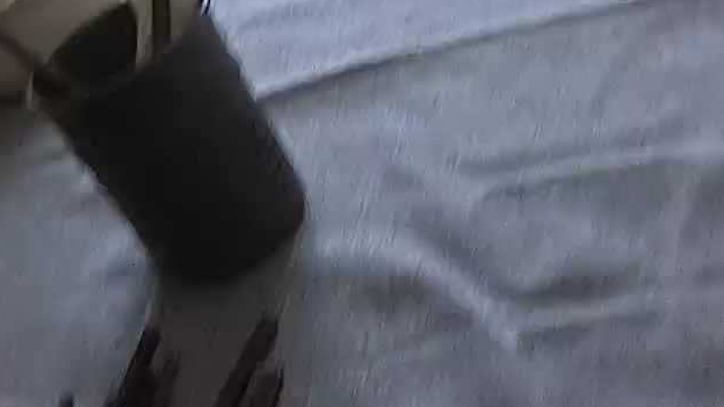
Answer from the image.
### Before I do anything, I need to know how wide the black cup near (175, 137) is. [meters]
~0.067 meters.

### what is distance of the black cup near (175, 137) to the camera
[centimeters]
~24.9 centimeters.

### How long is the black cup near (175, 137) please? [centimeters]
~12.2 centimeters.

